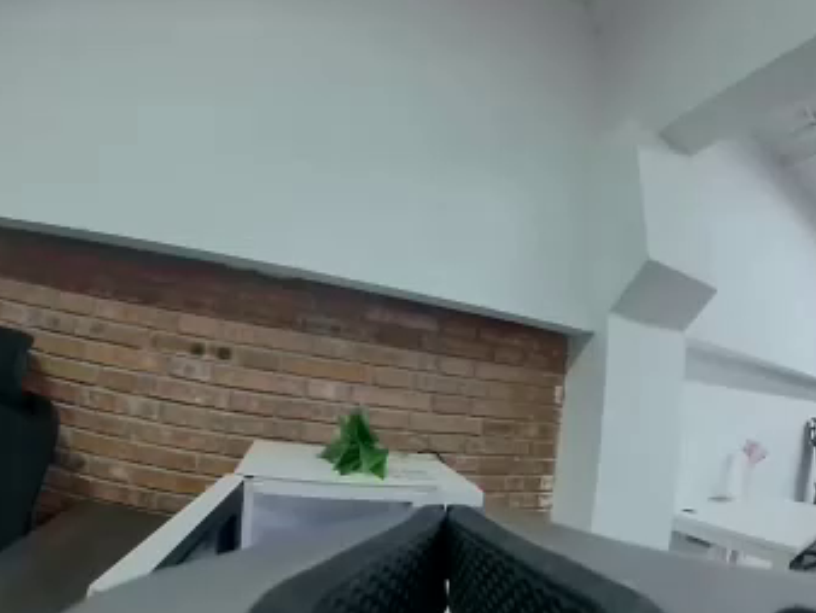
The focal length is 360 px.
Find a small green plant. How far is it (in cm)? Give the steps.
Position in the image: (356, 442)
Opposite edges: (338, 430), (385, 476)
Span in pixels = √((385 − 338)² + (476 − 430)²) = 66 px
Actual span ≈ 12.2 cm
Distance from the camera = focal length × actual span ÷ span in pixels = 360 × 12.2 ÷ 66 = 66.5 cm
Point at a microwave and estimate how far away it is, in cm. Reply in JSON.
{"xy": [324, 491], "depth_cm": 55.2}
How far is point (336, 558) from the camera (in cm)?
7.3
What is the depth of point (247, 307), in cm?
87.2
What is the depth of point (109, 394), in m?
0.711
